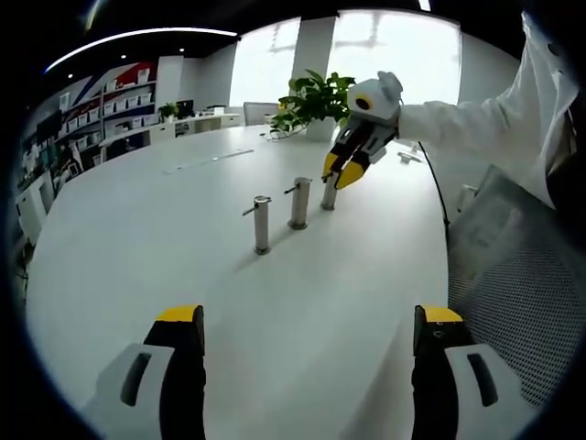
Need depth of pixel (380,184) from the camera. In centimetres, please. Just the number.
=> 45.6
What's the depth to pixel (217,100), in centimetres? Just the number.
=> 356.6
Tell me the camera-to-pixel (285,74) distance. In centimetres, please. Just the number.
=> 249.5
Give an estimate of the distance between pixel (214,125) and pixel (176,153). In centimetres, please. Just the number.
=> 291.9
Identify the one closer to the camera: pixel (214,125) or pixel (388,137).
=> pixel (388,137)
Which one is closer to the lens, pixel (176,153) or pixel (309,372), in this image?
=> pixel (309,372)
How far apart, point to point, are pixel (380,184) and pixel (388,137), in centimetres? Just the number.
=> 21.8
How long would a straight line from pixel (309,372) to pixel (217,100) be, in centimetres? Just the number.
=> 504.8
